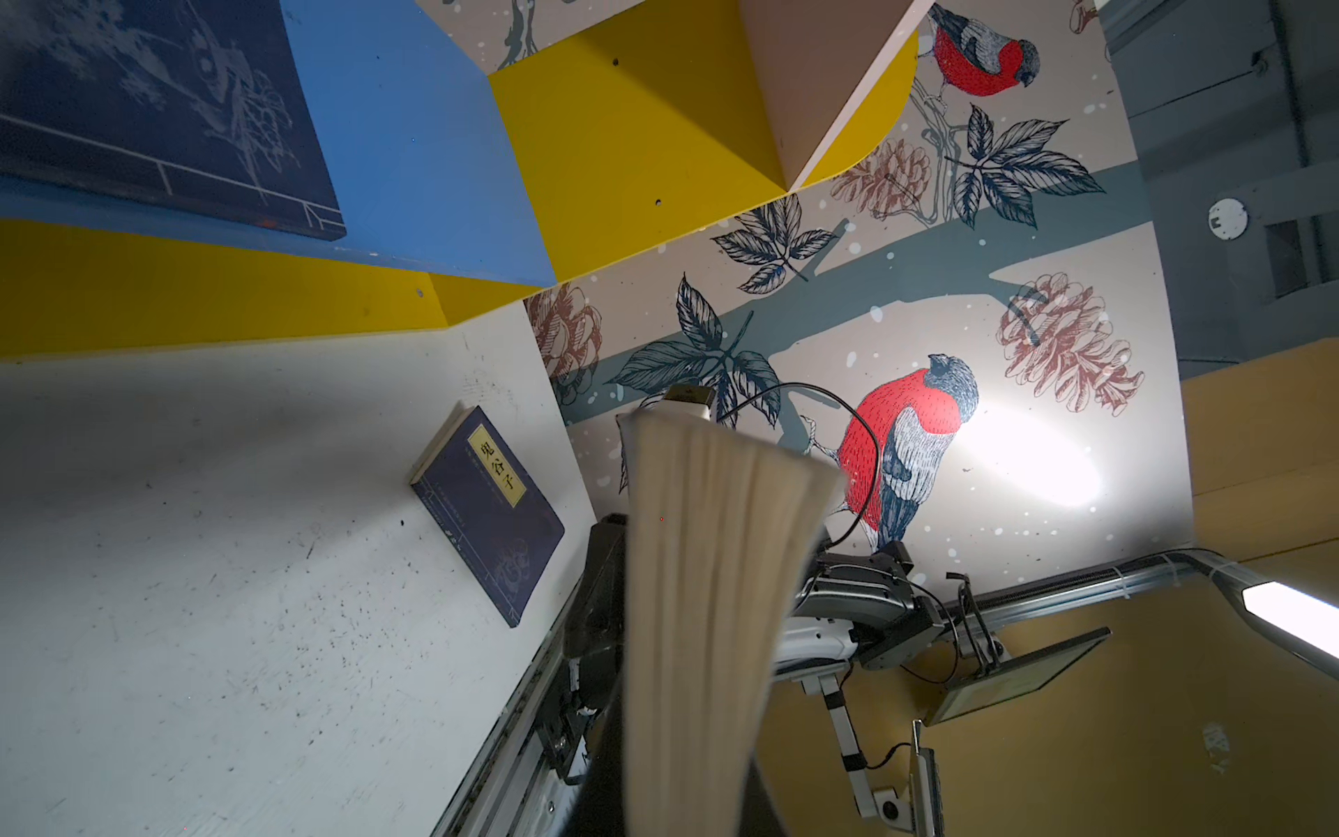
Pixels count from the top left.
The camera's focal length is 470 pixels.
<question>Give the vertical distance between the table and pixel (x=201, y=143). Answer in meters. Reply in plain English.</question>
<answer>Its height is 0.149 meters.</answer>
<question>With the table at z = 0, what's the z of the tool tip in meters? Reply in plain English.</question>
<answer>The tips are 0.257 meters up.</answer>
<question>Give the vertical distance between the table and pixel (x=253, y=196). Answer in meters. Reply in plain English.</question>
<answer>It's 0.148 meters up.</answer>
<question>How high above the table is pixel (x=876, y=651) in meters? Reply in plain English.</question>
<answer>It's 0.352 meters up.</answer>
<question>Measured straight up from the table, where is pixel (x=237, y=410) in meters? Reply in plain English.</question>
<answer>It's 0.000 meters up.</answer>
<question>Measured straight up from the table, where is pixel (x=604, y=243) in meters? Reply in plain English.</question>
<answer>It's 0.206 meters up.</answer>
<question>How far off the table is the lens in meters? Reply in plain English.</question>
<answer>It's 0.286 meters up.</answer>
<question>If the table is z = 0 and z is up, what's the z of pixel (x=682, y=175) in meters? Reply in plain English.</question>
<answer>It's 0.302 meters up.</answer>
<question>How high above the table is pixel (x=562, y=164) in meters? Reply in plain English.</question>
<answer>Its height is 0.190 meters.</answer>
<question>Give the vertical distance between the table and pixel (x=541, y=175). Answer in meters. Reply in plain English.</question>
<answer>It's 0.166 meters up.</answer>
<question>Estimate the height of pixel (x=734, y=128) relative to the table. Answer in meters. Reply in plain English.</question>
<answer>Its height is 0.363 meters.</answer>
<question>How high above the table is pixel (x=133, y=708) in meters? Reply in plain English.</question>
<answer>It's 0.000 meters up.</answer>
